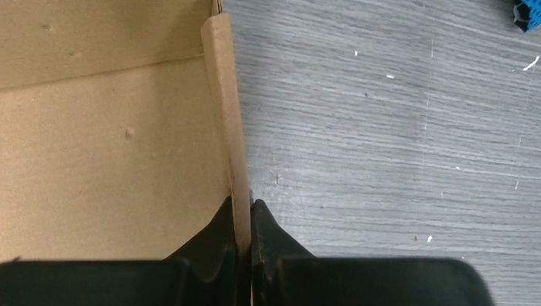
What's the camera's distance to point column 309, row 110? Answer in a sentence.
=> The camera is 160 mm from point column 309, row 110.
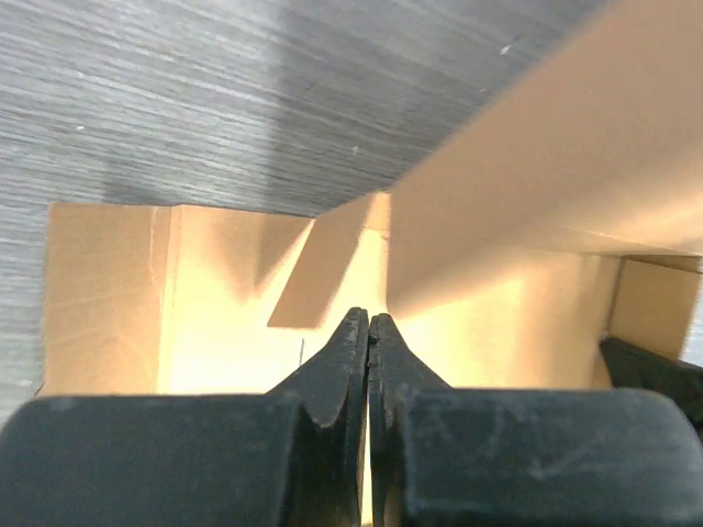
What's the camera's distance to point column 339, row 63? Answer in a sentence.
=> The camera is 225 mm from point column 339, row 63.
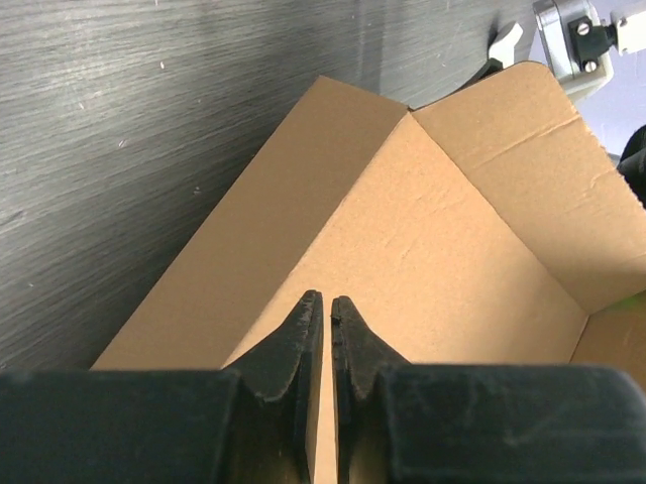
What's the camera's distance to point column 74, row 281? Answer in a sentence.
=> The camera is 218 mm from point column 74, row 281.
